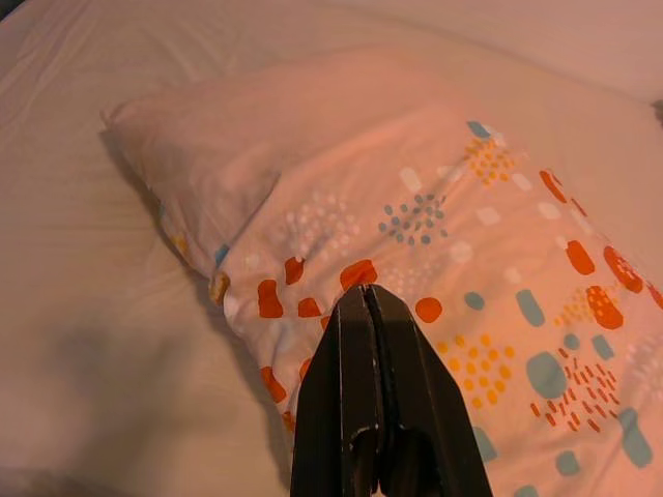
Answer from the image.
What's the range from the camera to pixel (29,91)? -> 22.6 in.
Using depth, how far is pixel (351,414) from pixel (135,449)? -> 15.1 in.
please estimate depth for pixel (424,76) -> 16.9 in.
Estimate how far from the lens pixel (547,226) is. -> 13.5 in.
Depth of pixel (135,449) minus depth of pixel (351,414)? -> 11.8 in.
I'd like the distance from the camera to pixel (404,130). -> 14.6 in.
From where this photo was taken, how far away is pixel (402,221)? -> 12.9 in.
